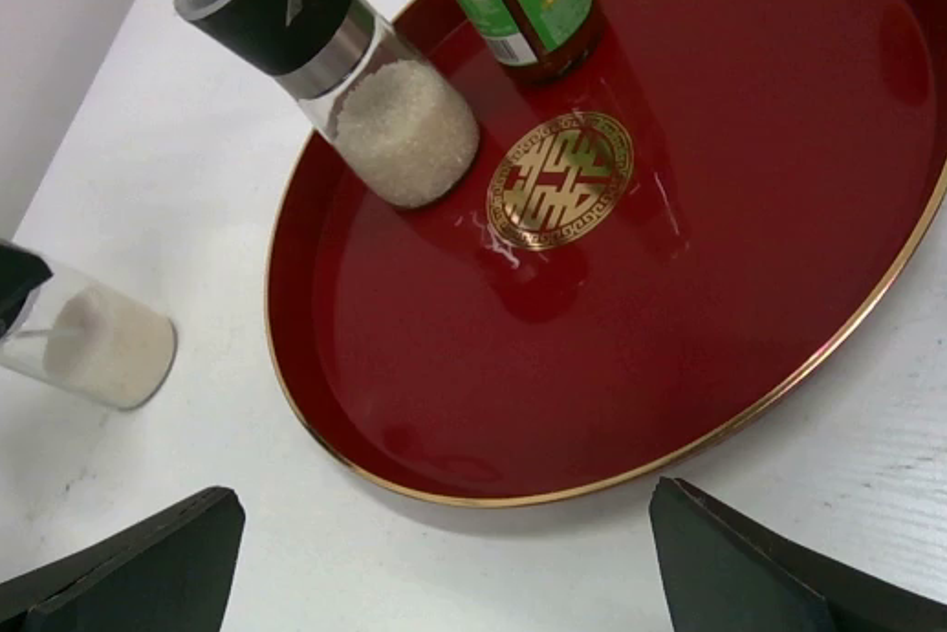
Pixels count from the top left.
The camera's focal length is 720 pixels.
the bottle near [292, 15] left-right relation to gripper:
left
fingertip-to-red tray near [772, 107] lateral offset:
12 centimeters to the right
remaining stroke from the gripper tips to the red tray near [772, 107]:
18 centimeters
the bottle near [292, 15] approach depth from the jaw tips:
19 centimeters
